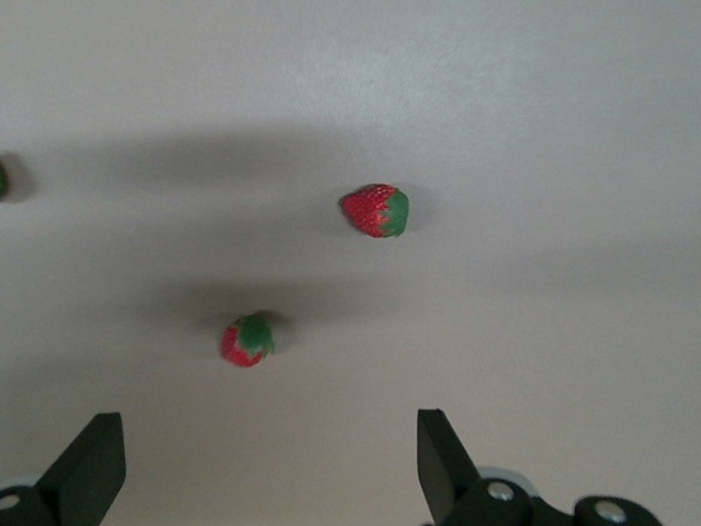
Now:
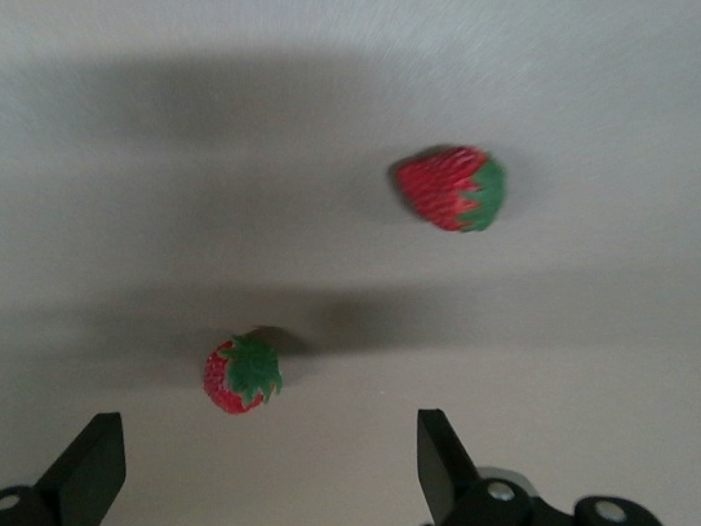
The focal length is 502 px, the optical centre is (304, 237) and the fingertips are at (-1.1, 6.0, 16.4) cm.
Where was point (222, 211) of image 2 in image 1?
[230, 231]
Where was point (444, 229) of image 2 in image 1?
[373, 236]
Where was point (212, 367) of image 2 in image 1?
[227, 334]
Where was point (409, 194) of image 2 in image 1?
[350, 215]
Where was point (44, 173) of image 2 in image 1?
[114, 211]
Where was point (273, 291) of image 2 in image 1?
[266, 284]
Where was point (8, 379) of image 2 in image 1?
[83, 355]
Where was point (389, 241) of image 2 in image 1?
[340, 246]
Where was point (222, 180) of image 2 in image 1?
[229, 211]
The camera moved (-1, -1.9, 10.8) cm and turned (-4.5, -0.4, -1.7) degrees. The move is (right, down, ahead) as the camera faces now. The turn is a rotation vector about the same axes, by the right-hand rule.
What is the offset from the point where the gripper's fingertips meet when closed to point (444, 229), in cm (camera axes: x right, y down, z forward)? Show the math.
Match in image 1: (373, 236)
Lens distortion: small
With the camera's turn undone = (373, 236) rotated by (4.5, 0.4, 1.7) degrees = (377, 199)
Parallax in x = 377 - 444 = -67 px
Pixels from centre = 377 - 304 = 73 px
Depth = (focal length × move right - pixels from centre × move ahead) / parallax = (502 × (-1) - 73 × 10.8) / (-67) = (-502 - 788.4) / (-67) = -1290.4 / (-67) = 19.3 cm
Right of the camera = (x - centre x) × depth / focal length = (444 - 304) × 19.3 / 502 = 5.4 cm
Down from the camera = (y - centre y) × depth / focal length = (229 - 237) × 19.3 / 502 = -0.3 cm
From the fingertips = (right, down, depth) - fingertips = (5.4, -0.3, 19.3) - (-1.1, 6.0, 16.4) = (6.5, -6.3, 2.9) cm
Between the fingers? no
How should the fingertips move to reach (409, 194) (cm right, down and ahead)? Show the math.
Match in image 1: (350, 215)
Lens distortion: small
With the camera's turn undone = (350, 215) rotated by (4.5, 0.4, 1.7) degrees = (355, 177)
Parallax in x = 355 - 409 = -54 px
Pixels from centre = 355 - 304 = 51 px
Depth = (focal length × move right - pixels from centre × move ahead) / parallax = (502 × (-1) - 51 × 10.8) / (-54) = (-502 - 550.8) / (-54) = -1052.8 / (-54) = 19.5 cm
Right of the camera = (x - centre x) × depth / focal length = (409 - 304) × 19.5 / 502 = 4.1 cm
Down from the camera = (y - centre y) × depth / focal length = (194 - 237) × 19.5 / 502 = -1.7 cm
From the fingertips = (right, down, depth) - fingertips = (4.1, -1.7, 19.5) - (-1.1, 6.0, 16.4) = (5.2, -7.7, 3.1) cm
Between the fingers? no
